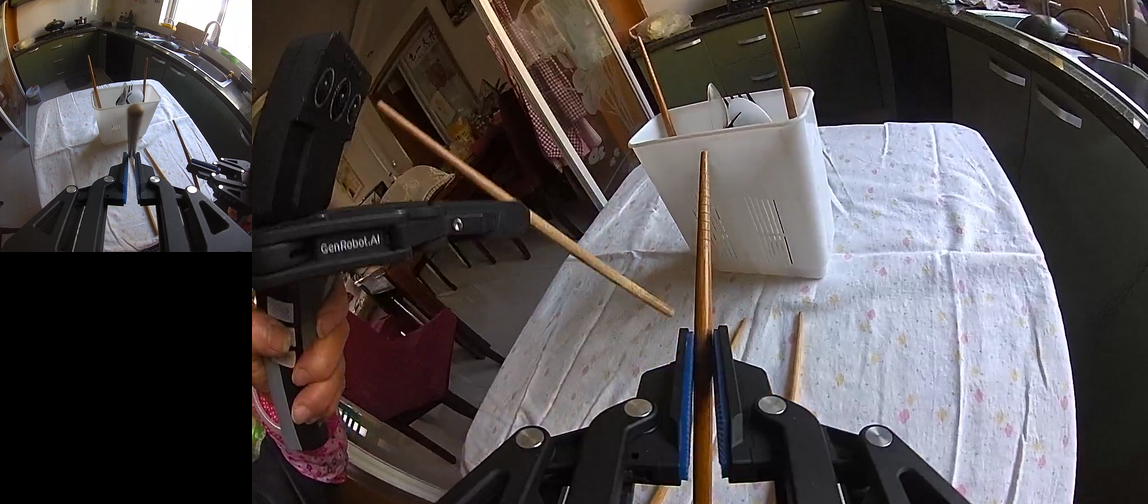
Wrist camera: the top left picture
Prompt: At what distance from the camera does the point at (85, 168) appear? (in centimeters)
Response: Roughly 29.6 cm from the viewpoint.

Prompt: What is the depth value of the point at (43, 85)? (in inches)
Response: About 56.5 in.

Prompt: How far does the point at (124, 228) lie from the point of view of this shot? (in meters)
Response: That's 0.210 m.

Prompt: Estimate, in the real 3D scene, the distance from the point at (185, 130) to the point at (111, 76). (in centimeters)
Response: Around 144.7 cm.

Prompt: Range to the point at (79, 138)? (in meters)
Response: 0.345 m from the camera.

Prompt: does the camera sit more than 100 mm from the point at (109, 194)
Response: No.

